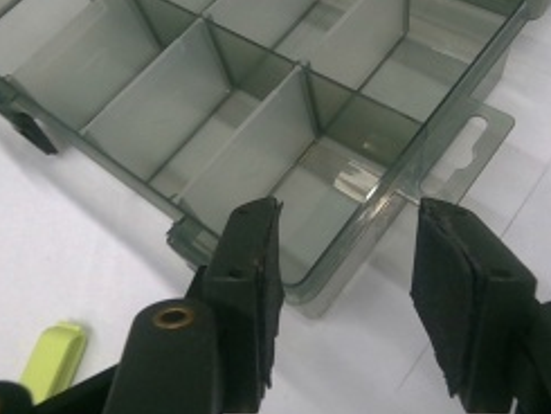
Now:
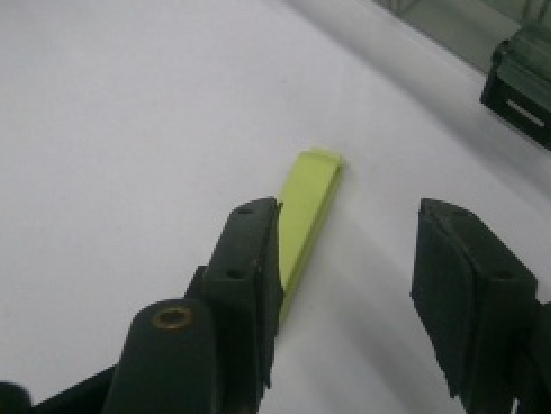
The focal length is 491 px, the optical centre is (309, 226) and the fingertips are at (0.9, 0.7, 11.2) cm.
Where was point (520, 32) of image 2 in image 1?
[181, 223]
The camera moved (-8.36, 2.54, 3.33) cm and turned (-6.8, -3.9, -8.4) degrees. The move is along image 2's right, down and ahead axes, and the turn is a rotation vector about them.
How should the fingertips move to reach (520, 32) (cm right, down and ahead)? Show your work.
In image 1: (181, 223)
Lens distortion: small
Corrected for the turn = (181, 223) rotated by (6.8, 3.9, 8.4) degrees = (221, 149)
Shift in x = 221 - 520 = -299 px
Pixels from centre = 221 - 309 = -88 px
Depth = (focal length * move right - pixels from centre * move ahead) / shift = (491 * (-8.36) - (-88) * 3.33) / (-299) = (-4104.76 - (-293.04)) / (-299) = -3811.72 / (-299) = 12.7 cm
Right of the camera = (x - centre x) * depth / focal length = (520 - 309) * 12.7 / 491 = 5.5 cm
Down from the camera = (y - centre y) * depth / focal length = (32 - 226) * 12.7 / 491 = -5.0 cm
From the fingertips = (right, down, depth) - fingertips = (5.5, -5.0, 12.7) - (0.9, 0.7, 11.2) = (4.6, -5.7, 1.5) cm
Would closing now pinch that exact spot? no
